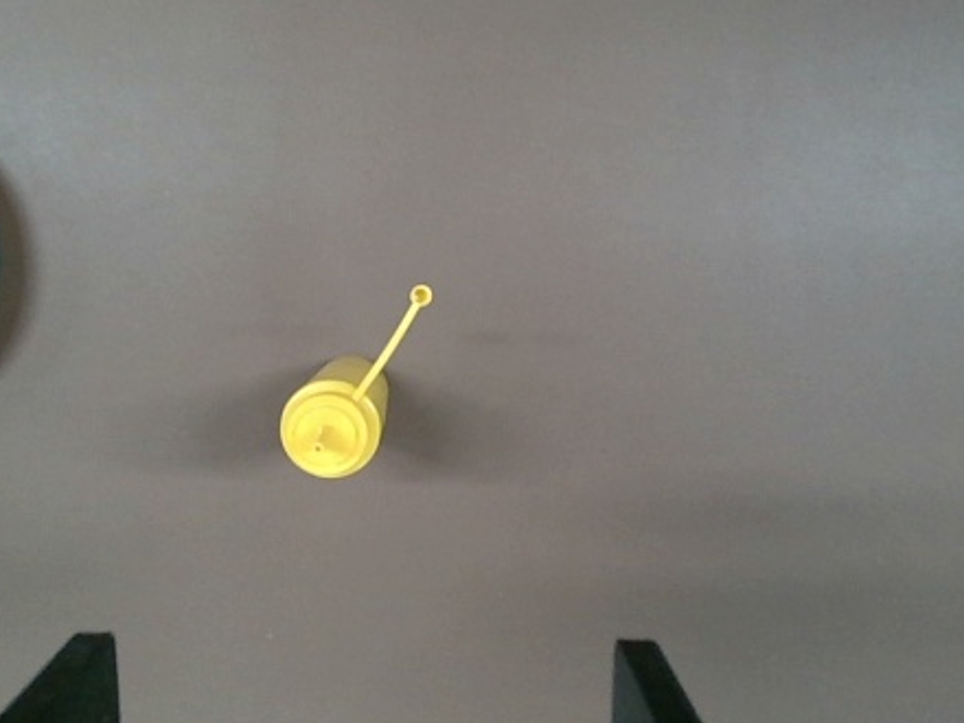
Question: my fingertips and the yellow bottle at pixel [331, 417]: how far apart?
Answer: 0.236 m

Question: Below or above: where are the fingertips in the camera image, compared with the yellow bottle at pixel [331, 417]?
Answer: below

